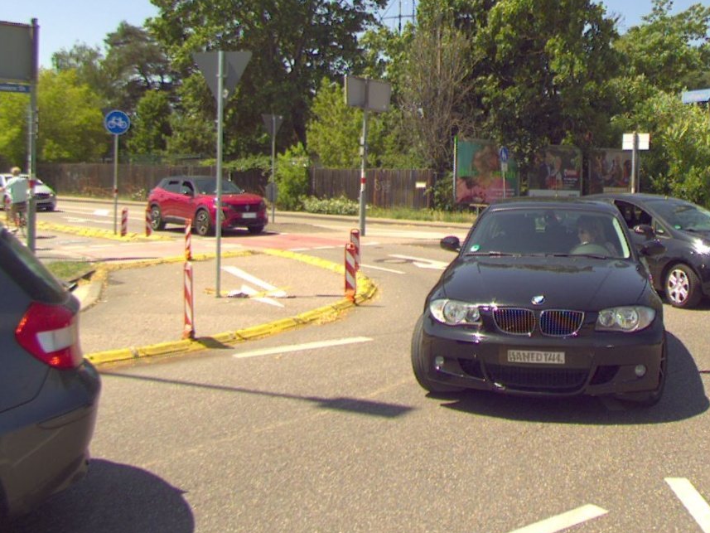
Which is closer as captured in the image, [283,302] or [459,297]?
[459,297]

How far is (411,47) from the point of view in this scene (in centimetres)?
3496

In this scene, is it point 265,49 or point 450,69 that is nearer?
point 450,69

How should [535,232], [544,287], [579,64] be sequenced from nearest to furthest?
[544,287] → [535,232] → [579,64]

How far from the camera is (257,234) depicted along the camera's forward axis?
2236 cm

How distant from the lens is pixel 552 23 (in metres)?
33.8

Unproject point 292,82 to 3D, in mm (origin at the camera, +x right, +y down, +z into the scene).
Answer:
(-3876, -11099, 51512)

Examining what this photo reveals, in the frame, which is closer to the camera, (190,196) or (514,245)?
(514,245)

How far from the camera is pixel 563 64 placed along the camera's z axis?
99.6 ft

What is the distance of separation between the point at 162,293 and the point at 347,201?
2525cm

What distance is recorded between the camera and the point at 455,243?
681cm

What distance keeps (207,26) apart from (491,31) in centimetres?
1885

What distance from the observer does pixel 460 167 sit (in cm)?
3416

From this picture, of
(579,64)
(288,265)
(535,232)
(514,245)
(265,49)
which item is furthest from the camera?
(265,49)

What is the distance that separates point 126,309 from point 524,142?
27.0 meters

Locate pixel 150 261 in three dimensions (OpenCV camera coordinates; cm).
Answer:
(-369, -12, 1570)

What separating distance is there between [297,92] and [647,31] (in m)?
29.0

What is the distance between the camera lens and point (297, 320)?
29.8 feet

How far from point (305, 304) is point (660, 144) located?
35.7 metres

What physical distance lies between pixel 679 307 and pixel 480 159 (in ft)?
82.5

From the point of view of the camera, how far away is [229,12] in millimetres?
51081

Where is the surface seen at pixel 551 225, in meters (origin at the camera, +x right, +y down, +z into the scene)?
(2.04, -0.40, 8.32)

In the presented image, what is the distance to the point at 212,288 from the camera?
38.8 feet
